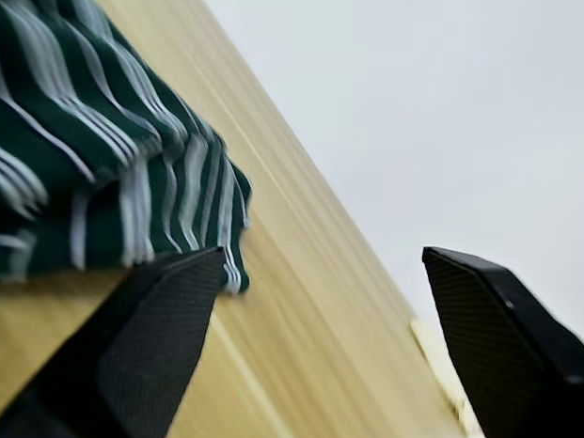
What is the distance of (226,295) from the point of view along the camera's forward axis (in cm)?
20.7

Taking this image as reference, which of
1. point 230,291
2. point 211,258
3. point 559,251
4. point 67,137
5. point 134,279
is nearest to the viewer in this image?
point 134,279

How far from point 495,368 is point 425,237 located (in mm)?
643

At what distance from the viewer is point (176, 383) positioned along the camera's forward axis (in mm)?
70

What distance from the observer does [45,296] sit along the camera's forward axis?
124 mm

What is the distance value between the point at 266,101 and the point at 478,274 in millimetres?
671

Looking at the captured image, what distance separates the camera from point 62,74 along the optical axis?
0.126 m

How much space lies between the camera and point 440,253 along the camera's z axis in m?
0.085

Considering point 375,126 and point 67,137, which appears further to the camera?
point 375,126

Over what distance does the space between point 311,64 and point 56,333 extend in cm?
68.3

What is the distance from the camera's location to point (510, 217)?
0.616m

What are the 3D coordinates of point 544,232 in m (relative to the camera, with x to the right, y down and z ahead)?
(0.543, 0.030, 0.605)

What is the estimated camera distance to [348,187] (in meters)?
0.677

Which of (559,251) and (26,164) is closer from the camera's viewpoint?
(26,164)

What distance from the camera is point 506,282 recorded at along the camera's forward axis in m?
0.062

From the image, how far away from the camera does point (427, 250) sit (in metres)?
0.093

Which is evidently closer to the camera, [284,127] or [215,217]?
[215,217]

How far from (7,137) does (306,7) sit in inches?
27.56

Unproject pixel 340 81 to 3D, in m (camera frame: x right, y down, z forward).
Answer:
(0.109, -0.307, 0.653)

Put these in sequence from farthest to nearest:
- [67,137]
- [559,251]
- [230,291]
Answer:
[559,251], [230,291], [67,137]

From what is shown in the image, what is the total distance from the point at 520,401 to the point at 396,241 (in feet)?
2.127

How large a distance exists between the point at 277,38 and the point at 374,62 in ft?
0.735

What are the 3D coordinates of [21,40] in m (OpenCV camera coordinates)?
(-0.102, -0.067, 0.109)
